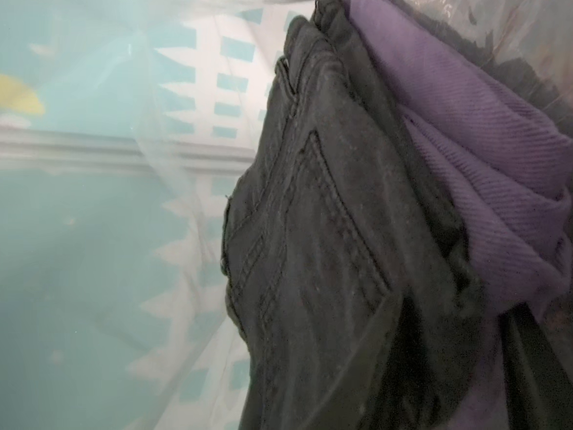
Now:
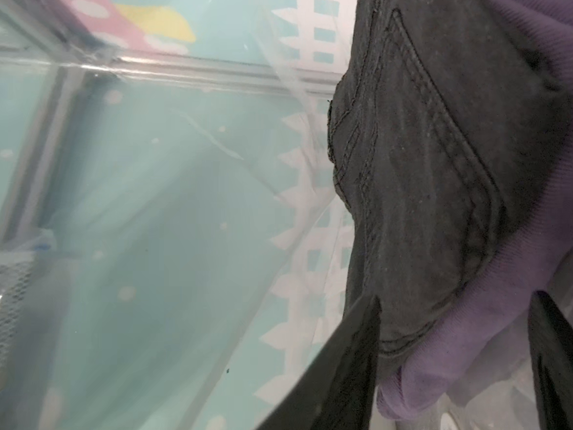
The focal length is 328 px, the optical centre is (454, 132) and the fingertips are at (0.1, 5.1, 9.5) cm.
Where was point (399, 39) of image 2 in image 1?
[317, 168]
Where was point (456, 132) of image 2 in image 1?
[389, 295]
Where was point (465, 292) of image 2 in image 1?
out of view
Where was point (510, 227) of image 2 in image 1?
[440, 419]
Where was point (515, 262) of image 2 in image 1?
out of view
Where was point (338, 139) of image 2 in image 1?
[235, 249]
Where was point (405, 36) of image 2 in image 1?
[323, 167]
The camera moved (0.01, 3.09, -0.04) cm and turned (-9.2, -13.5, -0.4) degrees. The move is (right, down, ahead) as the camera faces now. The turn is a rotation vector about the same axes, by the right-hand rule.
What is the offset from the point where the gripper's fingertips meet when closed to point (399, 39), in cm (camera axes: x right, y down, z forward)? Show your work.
In image 1: (317, 168)
Lens distortion: small, but non-square pixels can throw off triangulation
Depth ≈ 14.1 cm
Right of the camera ≈ -2.3 cm
Down from the camera ≈ -3.7 cm
Offset = (right, down, depth) − fingertips = (-2.3, -3.7, 14.1) − (0.1, 5.1, 9.5) = (-2.4, -8.8, 4.6) cm
Between the fingers? no
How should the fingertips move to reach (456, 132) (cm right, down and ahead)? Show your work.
In image 1: (389, 295)
Lens distortion: small, but non-square pixels can throw off triangulation
Depth ≈ 10.4 cm
Right of the camera = (x − centre x) × depth ÷ focal length = (456 − 454) × 10.4 ÷ 328 = 0.1 cm
Down from the camera = (y − centre y) × depth ÷ focal length = (132 − 132) × 10.4 ÷ 328 = 0.0 cm
Offset = (right, down, depth) − fingertips = (0.1, 0.0, 10.4) − (0.1, 5.1, 9.5) = (0.0, -5.1, 0.9) cm
Between the fingers? no
